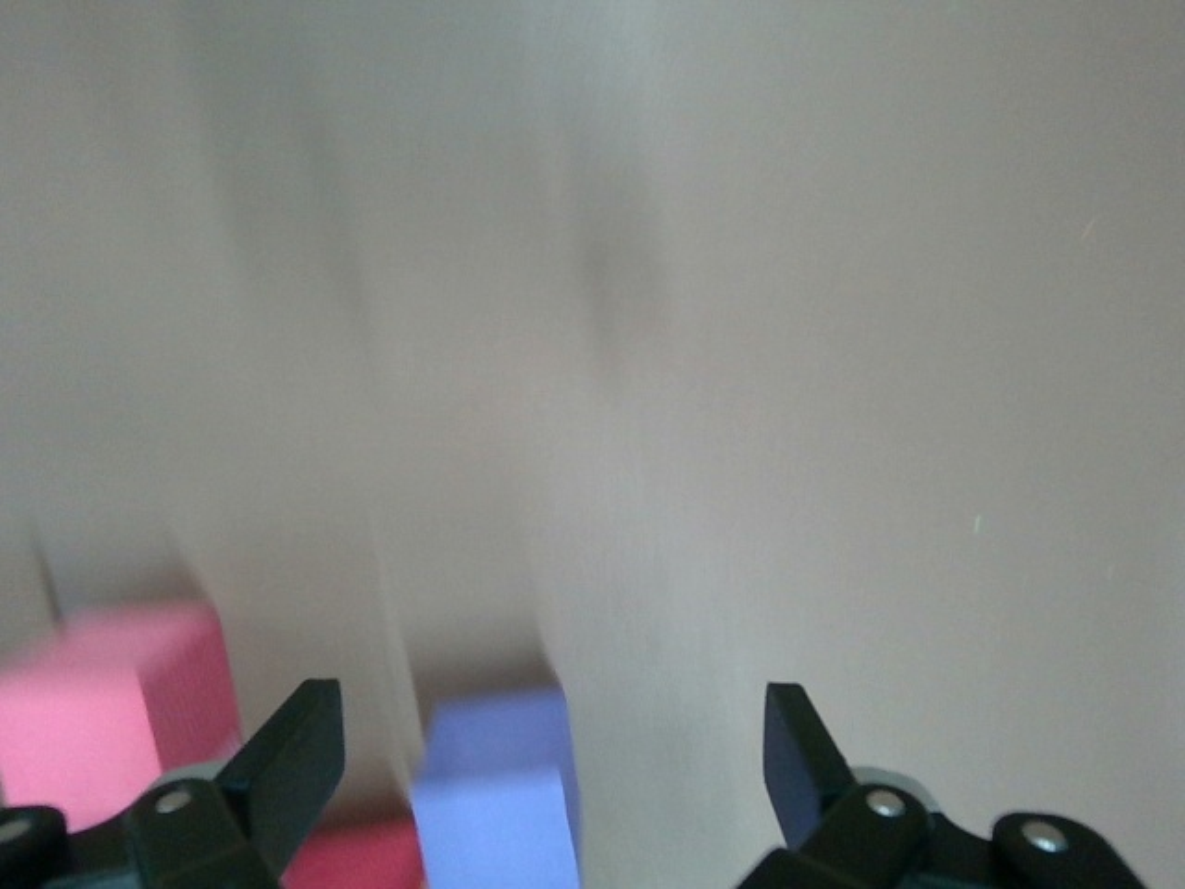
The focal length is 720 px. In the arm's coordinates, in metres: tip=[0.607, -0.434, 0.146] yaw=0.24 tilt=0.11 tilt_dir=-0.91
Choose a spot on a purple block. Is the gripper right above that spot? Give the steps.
Purple block: at (495, 797)
Spot straight below the gripper: (558, 530)
Offset right in the image: about -0.025 m
Offset up in the image: about -0.077 m
Image right, in the arm's axes = (cos(yaw), sin(yaw)) = (cos(0.24), sin(0.24)) = (0.971, 0.238)
Image up, in the arm's axes = (-sin(yaw), cos(yaw)) = (-0.238, 0.971)
Move = offset right * image right + offset up * image up = -0.025 * (0.971, 0.238) + (-0.077) * (-0.238, 0.971) = (-0.006, -0.081) m
Goal = tip + move = (0.607, -0.434) + (-0.006, -0.081) = (0.601, -0.515) m
Distance to move = sqrt((-0.006)^2 + (-0.081)^2) = 0.081 m
Lined up (within 0.02 m)? 0.081 >= 0.02, so no
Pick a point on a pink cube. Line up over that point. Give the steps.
Pink cube: at (117, 702)
Spot straight below the gripper: (558, 530)
Offset right in the image: about -0.160 m
Offset up in the image: about -0.042 m
Image right, in the arm's axes = (cos(yaw), sin(yaw)) = (cos(0.24), sin(0.24)) = (0.971, 0.238)
Image up, in the arm's axes = (-sin(yaw), cos(yaw)) = (-0.238, 0.971)
Move = offset right * image right + offset up * image up = -0.160 * (0.971, 0.238) + (-0.042) * (-0.238, 0.971) = (-0.145, -0.079) m
Goal = tip + move = (0.607, -0.434) + (-0.145, -0.079) = (0.462, -0.513) m
Distance to move = sqrt((-0.145)^2 + (-0.079)^2) = 0.165 m
Lined up before moving (within 0.02 m)? 0.165 >= 0.02, so no
